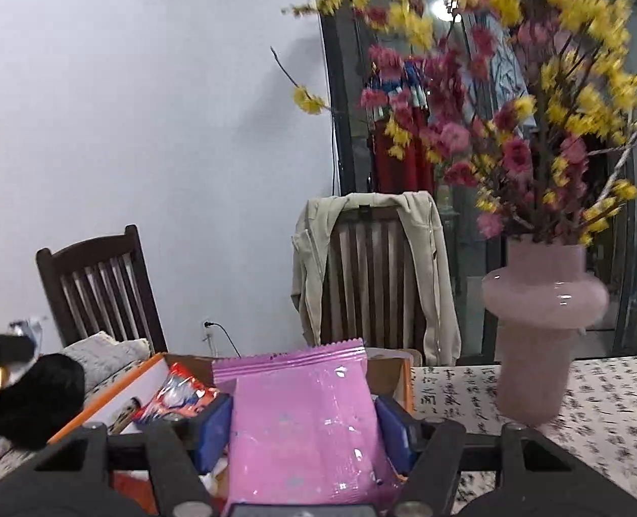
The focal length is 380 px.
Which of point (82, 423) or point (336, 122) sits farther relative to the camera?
point (336, 122)

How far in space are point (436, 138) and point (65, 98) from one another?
41.76 inches

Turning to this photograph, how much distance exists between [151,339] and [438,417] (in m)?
1.04

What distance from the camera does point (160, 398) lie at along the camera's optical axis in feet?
1.28

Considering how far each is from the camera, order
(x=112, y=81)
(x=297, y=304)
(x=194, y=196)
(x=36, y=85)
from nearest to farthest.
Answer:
(x=36, y=85)
(x=112, y=81)
(x=297, y=304)
(x=194, y=196)

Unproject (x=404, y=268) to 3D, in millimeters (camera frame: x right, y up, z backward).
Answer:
(281, -30, -1206)

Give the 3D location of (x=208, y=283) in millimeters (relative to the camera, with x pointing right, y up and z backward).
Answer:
(-491, -105, -1628)

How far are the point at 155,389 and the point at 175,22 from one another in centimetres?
163.8

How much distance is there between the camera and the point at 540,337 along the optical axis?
13.05 inches

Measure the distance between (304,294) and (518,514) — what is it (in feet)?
4.15

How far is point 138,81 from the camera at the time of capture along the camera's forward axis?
1175 mm

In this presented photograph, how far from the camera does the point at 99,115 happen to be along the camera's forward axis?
39.24 inches

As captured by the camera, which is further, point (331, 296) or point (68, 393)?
point (331, 296)

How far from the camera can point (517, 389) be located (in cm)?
35.5

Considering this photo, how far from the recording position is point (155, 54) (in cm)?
126.6

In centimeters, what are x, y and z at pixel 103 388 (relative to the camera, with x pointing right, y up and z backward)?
(-34.4, -19.8, -50.3)

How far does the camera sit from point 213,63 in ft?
5.46

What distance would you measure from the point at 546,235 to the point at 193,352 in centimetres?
141.8

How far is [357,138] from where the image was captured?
1.80m

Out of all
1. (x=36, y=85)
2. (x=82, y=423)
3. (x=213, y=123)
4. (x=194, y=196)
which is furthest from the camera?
(x=213, y=123)

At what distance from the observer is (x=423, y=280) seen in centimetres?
116.6

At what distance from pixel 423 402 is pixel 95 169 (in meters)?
1.10

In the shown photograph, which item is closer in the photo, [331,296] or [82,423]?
[82,423]
